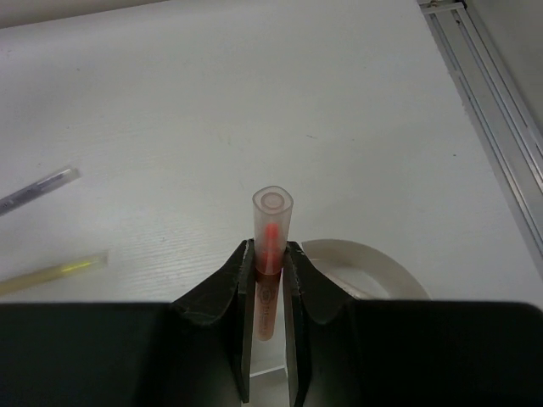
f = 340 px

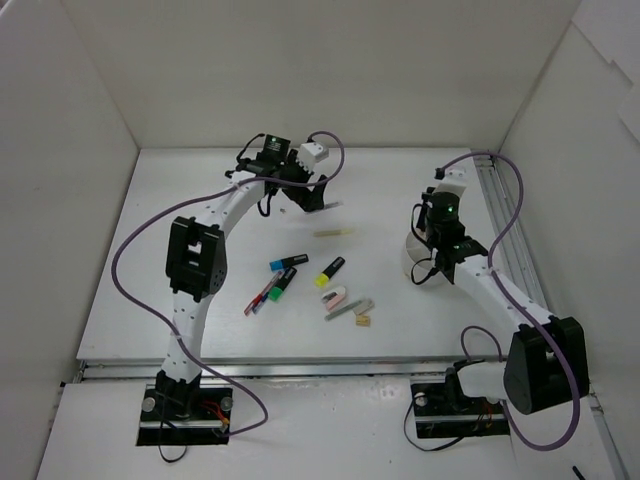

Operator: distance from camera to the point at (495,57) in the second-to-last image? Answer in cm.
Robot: 41.6
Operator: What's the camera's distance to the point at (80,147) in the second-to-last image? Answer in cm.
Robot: 37.2
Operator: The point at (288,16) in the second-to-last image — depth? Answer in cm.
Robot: 42.3
